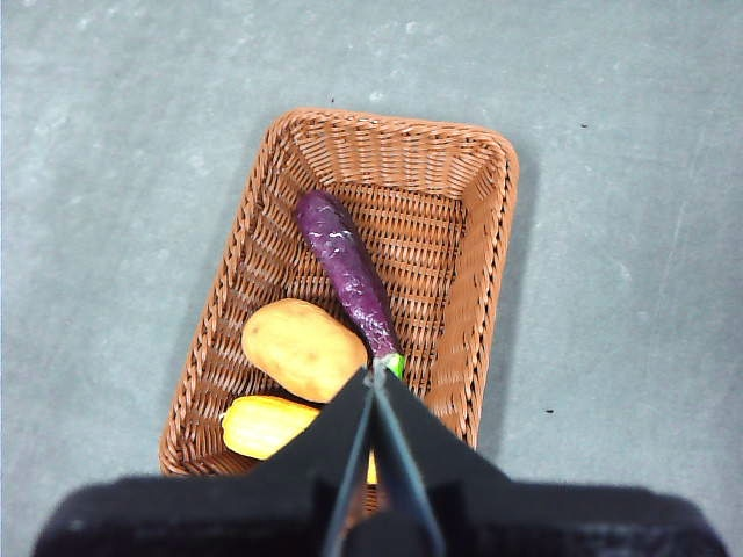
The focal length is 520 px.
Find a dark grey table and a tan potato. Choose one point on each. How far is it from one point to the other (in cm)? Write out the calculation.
Dark grey table: at (105, 174), depth ≈ 48.2 cm
Tan potato: at (302, 348), depth ≈ 33.7 cm
Offset in the image plane ≈ 24.6 cm
Depth offset = 48.2 - 33.7 = 14.5 cm
Distance = √(offset in the image plane² + depth offset²) = √(24.6² + 14.5²) = 28.6 cm
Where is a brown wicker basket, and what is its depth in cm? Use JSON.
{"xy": [409, 250], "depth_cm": 42.4}
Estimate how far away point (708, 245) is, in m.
0.41
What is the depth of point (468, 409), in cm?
32.4
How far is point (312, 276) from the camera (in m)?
0.42
